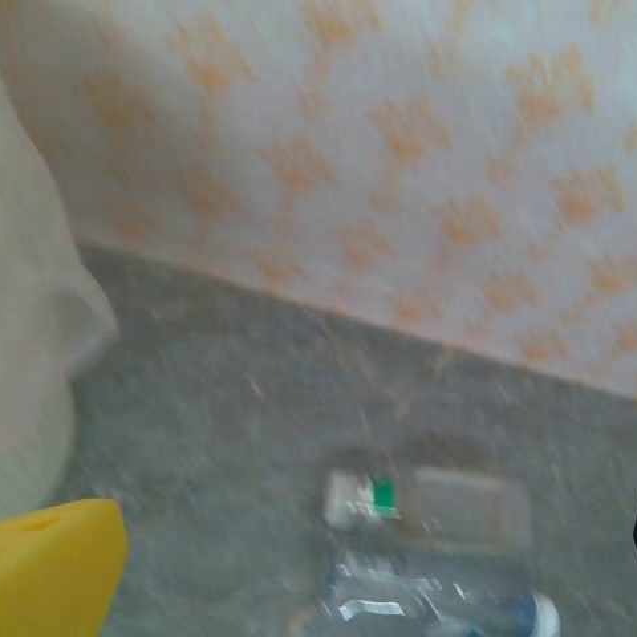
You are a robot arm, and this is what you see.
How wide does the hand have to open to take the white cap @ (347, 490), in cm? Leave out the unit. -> 3.7
